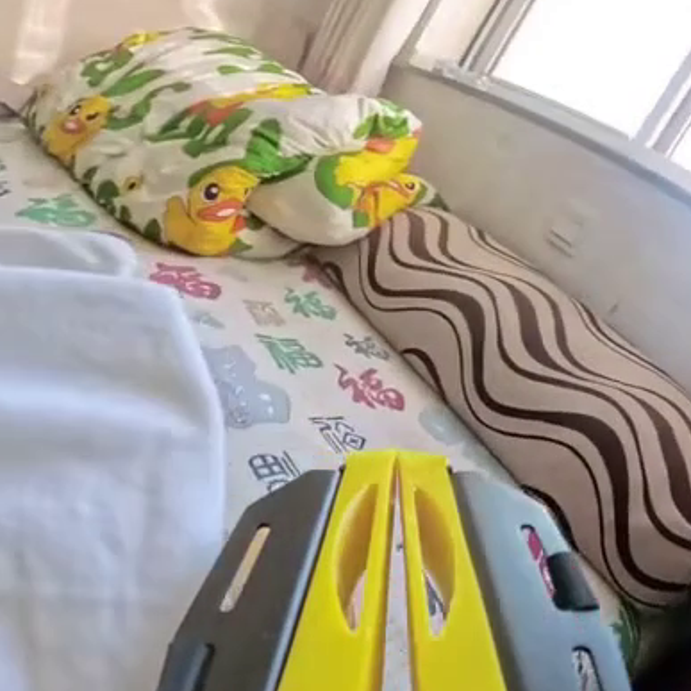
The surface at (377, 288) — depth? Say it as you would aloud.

one hundred fifteen centimetres

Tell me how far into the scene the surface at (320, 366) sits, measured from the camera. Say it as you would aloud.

ninety-two centimetres

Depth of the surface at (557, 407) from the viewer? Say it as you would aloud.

eighty-four centimetres

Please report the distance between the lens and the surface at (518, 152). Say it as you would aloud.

one hundred forty-four centimetres

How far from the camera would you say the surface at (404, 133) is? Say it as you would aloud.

one hundred twenty centimetres

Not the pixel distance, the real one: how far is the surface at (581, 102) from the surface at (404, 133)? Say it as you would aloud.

eighty-four centimetres

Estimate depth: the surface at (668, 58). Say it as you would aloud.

one hundred thirty-six centimetres

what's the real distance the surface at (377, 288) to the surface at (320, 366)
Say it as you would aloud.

thirty-one centimetres

